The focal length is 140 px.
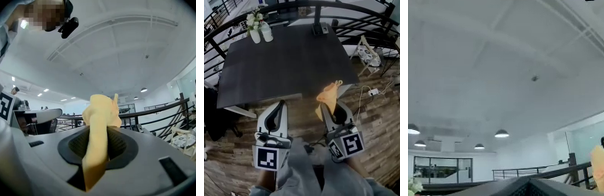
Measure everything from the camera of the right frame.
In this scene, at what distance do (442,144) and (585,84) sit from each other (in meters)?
6.576

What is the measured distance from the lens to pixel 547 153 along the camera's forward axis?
15.735 feet

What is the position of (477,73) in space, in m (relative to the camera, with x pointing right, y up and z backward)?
(-0.811, 0.681, -3.833)

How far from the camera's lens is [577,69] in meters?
3.721

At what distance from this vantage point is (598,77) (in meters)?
3.136

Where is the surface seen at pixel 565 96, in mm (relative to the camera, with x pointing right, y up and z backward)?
(1868, 76, -4023)

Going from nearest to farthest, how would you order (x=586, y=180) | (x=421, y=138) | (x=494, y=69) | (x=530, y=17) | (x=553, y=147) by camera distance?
1. (x=586, y=180)
2. (x=530, y=17)
3. (x=494, y=69)
4. (x=553, y=147)
5. (x=421, y=138)

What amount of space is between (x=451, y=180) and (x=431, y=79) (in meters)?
5.076

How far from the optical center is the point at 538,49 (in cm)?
313.4

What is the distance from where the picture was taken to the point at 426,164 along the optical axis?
6.080 metres

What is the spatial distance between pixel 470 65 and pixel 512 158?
484.7 cm

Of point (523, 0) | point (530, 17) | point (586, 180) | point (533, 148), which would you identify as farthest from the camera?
point (533, 148)

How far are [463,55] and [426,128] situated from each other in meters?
4.854

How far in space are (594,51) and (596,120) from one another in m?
2.789

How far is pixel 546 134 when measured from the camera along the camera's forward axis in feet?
16.345

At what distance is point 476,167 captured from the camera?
21.588 ft

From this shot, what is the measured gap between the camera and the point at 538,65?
3.610 meters

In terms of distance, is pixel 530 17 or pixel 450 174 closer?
pixel 530 17

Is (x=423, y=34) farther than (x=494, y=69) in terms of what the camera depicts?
No

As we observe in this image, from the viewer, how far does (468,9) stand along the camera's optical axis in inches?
90.71

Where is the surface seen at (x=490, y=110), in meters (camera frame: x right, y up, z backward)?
(-0.641, -0.519, -5.669)

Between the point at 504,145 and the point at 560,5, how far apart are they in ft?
21.419
